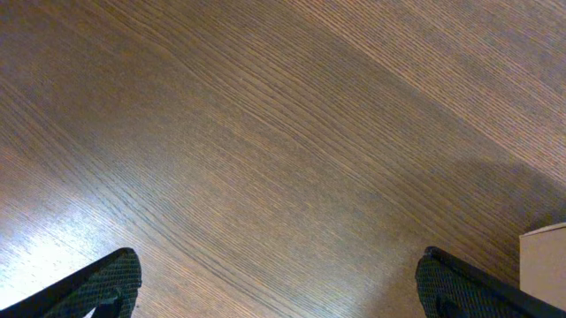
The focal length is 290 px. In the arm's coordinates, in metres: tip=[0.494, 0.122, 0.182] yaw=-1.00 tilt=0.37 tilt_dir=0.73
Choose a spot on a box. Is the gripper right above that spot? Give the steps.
Box: pixel (535, 242)
Spot straight below the gripper: (295, 175)
Offset right in the image ≈ 0.210 m
Offset up in the image ≈ -0.050 m
Image right, in the arm's axes = (cos(yaw), sin(yaw)) = (cos(-1.00), sin(-1.00)) = (0.540, -0.841)
Image up, in the arm's axes = (-sin(yaw), cos(yaw)) = (0.841, 0.540)
Move = offset right × image right + offset up × image up = 0.210 × (0.540, -0.841) + (-0.050) × (0.841, 0.540) = (0.071, -0.204) m
Target = tip + move = (0.494, 0.122) + (0.071, -0.204) = (0.565, -0.082) m
Distance to move = √(0.071² + (-0.204)²) = 0.216 m
Lined up (within 0.02 m)? 0.216 ≥ 0.02, so no
